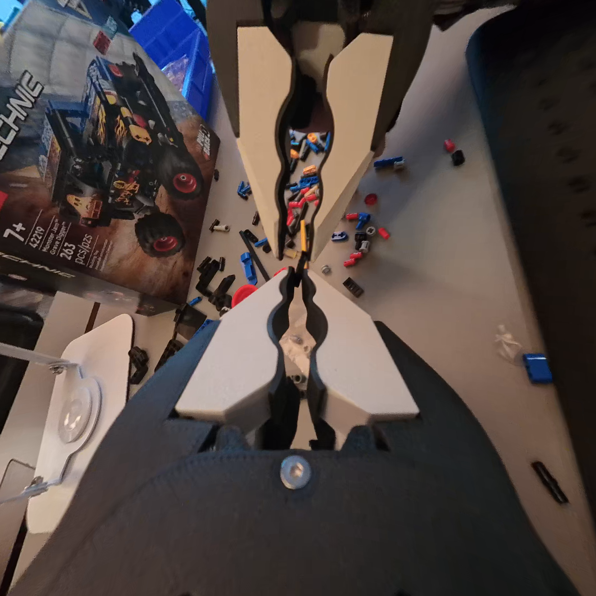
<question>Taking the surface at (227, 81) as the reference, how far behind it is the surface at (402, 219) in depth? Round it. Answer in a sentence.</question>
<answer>Along the optical axis, the surface at (402, 219) is offset behind the surface at (227, 81) by 9 cm.</answer>
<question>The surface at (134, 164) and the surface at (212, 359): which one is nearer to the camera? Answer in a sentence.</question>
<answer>Of the two, the surface at (134, 164) and the surface at (212, 359), the one nearest the camera is the surface at (212, 359).</answer>
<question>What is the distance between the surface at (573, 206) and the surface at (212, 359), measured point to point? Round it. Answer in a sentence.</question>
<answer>Measured point to point, the surface at (573, 206) and the surface at (212, 359) are 20 cm apart.</answer>
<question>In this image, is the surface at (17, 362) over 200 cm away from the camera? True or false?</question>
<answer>false</answer>
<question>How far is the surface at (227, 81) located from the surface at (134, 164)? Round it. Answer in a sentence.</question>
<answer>The distance of the surface at (227, 81) from the surface at (134, 164) is about 19 cm.</answer>
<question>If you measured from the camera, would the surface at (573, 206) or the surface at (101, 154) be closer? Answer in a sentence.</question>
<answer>Between the surface at (573, 206) and the surface at (101, 154), the lens is nearest to the surface at (573, 206).</answer>
